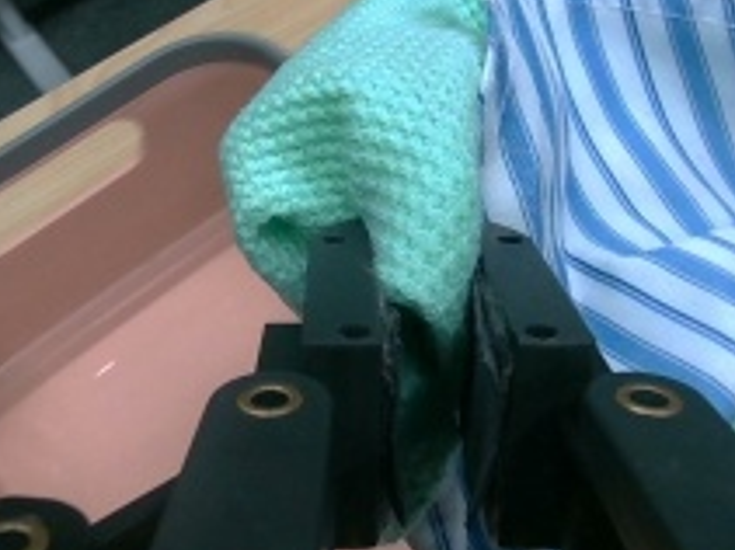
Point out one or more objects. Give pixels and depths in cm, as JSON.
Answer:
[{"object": "pink bin", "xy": [43, 315], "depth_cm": 32.7}]

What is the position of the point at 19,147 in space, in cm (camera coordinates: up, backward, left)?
(4.7, -28.3, 13.0)

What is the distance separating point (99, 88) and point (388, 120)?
23.3 cm

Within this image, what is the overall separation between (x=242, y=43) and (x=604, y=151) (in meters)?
0.208

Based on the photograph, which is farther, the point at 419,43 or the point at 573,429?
the point at 419,43

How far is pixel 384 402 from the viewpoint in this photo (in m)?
0.083

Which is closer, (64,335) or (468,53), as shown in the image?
(468,53)

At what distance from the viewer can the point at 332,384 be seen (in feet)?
0.261

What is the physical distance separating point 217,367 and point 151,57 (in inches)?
5.02

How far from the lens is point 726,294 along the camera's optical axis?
10.8cm

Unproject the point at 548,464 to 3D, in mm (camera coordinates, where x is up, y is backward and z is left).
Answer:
(-20, -80, -19)

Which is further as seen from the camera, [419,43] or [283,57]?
[283,57]

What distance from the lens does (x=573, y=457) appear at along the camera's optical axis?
0.076 m

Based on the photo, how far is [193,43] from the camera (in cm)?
30.2

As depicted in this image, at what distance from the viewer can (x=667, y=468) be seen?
6.3cm

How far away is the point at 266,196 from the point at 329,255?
0.050 feet

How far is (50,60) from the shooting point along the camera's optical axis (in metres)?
1.611

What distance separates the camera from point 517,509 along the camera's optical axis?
0.081m
